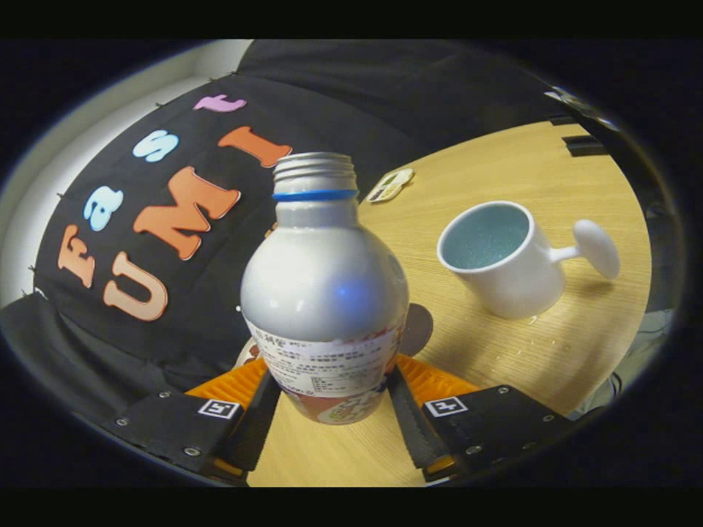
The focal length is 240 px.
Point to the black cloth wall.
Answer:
(203, 307)

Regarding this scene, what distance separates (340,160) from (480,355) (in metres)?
0.173

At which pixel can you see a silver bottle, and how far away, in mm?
[324, 293], 71 mm

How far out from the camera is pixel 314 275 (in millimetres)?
73

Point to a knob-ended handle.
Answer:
[594, 247]

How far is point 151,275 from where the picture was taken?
572 millimetres

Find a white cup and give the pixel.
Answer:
[503,259]

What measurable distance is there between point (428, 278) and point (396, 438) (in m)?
0.183

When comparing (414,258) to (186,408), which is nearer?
(186,408)

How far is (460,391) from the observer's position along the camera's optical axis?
0.084 metres

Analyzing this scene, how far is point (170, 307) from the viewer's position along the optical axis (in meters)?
0.604

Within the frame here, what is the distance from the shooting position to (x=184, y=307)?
622 millimetres

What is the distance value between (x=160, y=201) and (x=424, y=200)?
74.3 centimetres

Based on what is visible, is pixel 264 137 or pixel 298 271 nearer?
pixel 298 271

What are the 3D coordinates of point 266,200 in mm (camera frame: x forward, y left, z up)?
(670, 252, 220)

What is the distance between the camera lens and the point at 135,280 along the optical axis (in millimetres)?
551

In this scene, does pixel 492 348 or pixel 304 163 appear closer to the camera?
pixel 304 163

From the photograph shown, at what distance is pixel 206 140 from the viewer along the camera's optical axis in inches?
22.47

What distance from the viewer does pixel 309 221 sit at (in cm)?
8.0

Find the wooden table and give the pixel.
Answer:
[547, 168]

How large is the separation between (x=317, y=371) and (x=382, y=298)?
4.0 cm

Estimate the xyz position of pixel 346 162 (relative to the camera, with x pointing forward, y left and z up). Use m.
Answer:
(0.082, 0.001, 0.043)

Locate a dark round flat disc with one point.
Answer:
[419,329]
